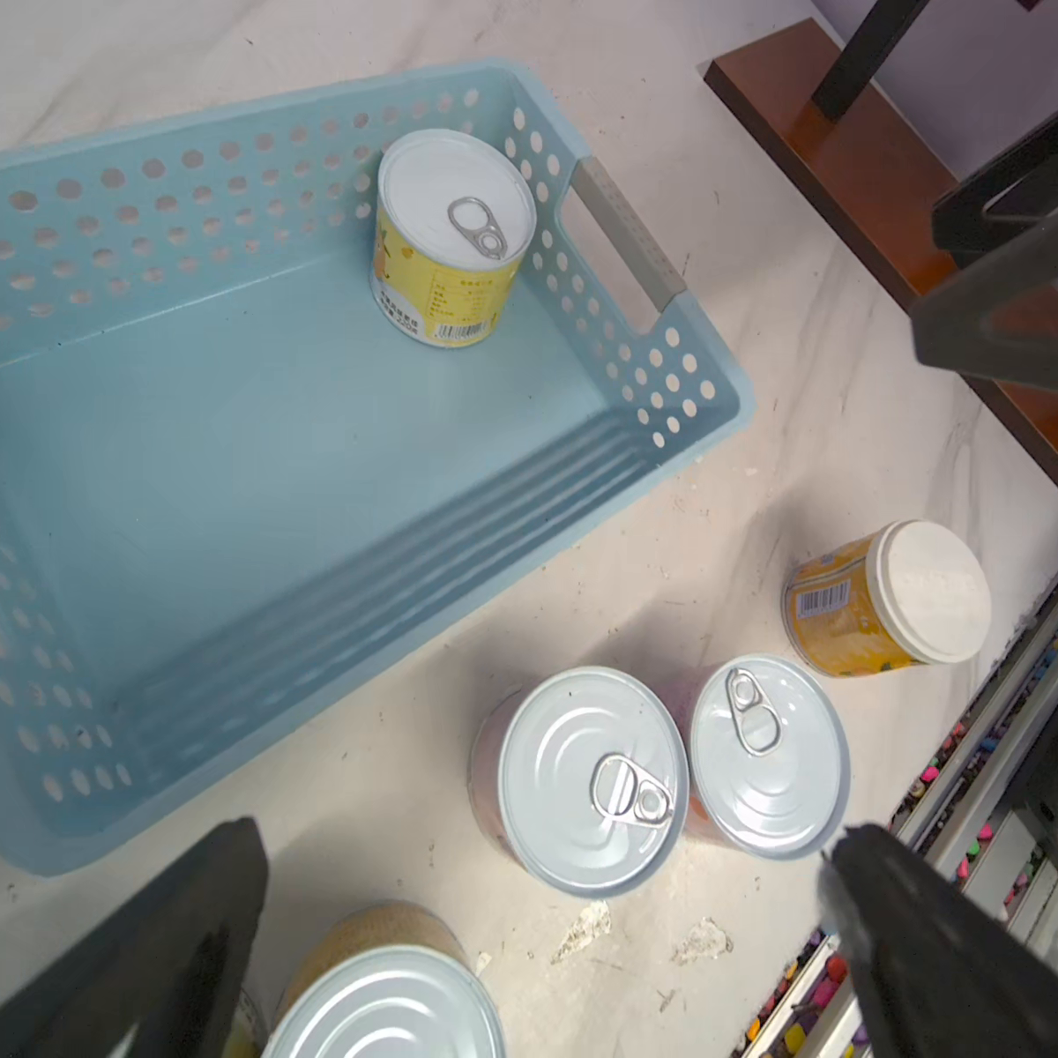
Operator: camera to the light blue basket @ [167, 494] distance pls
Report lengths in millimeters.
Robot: 261 mm
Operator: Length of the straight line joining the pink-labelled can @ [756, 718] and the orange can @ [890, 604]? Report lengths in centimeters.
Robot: 8.5 cm
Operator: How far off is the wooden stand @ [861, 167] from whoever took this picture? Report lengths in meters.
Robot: 0.482 m
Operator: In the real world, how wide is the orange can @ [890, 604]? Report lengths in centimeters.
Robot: 6.2 cm
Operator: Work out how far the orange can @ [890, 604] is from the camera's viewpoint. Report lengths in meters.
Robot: 0.273 m
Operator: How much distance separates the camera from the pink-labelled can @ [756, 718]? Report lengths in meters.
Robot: 0.249 m
